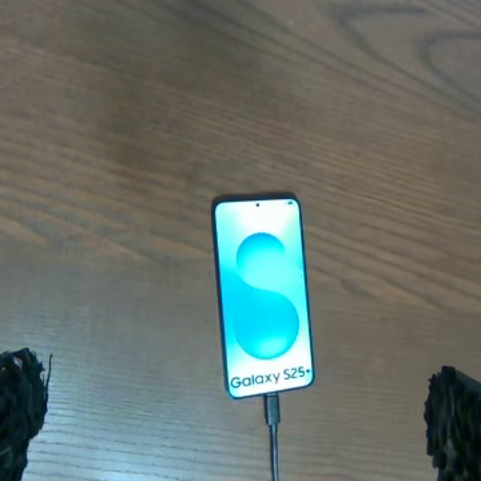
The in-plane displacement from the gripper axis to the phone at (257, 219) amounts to 1.7 cm to the right and 6.8 cm down.
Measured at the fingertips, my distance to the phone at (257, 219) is 26.5 cm.
